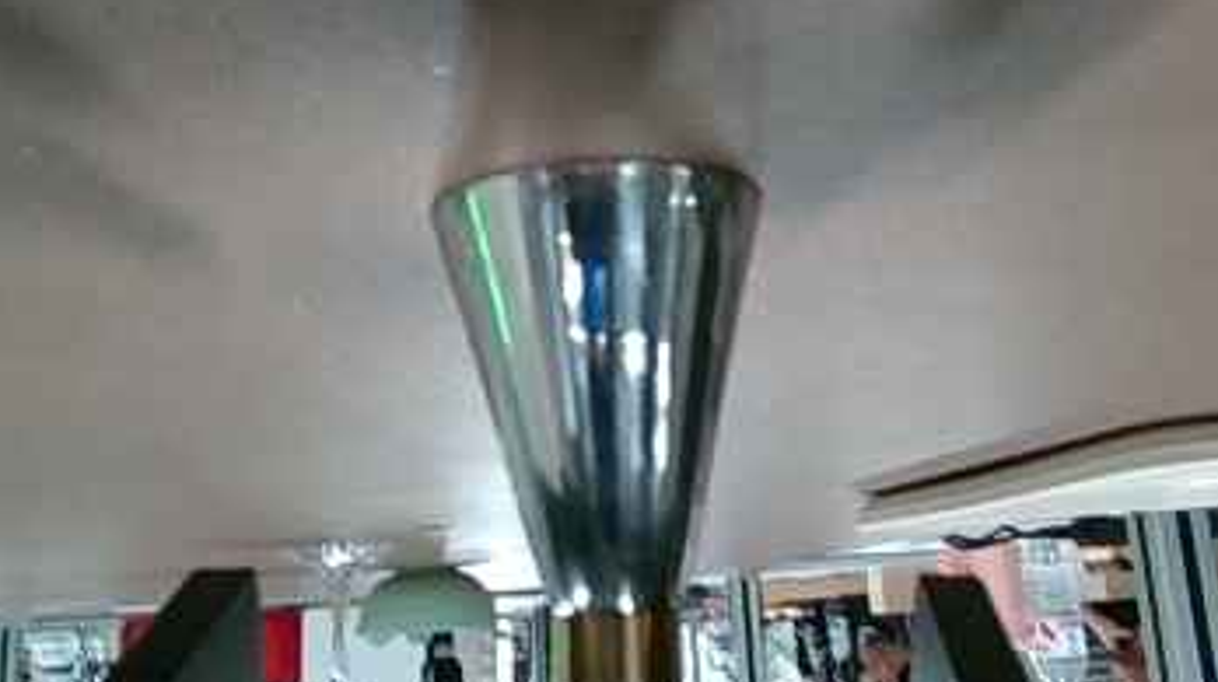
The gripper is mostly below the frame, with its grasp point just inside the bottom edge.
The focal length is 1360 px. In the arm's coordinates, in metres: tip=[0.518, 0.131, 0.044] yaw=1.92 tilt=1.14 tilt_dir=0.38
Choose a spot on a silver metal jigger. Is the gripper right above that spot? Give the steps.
Silver metal jigger: at (593, 271)
Spot straight below the gripper: (555, 240)
Error right in the picture ~ 0.005 m
Error up in the picture ~ 0.028 m (measured parallel to the ground, though from here the point appears below the landing spot)
Picture right, in the arm's axes = (cos(yaw), sin(yaw)) = (cos(1.92), sin(1.92)) = (-0.342, 0.940)
Picture up, in the arm's axes = (-sin(yaw), cos(yaw)) = (-0.940, -0.342)
Move = error right * picture right + error up * picture up = 0.005 * (-0.342, 0.940) + 0.028 * (-0.940, -0.342) = (-0.028, -0.005) m
New position = tip + move = (0.518, 0.131) + (-0.028, -0.005) = (0.490, 0.126) m
Distance to move = sqrt((-0.028)**2 + (-0.005)**2) = 0.028 m
Lined up (within 0.02 m)? 0.028 >= 0.02, so no
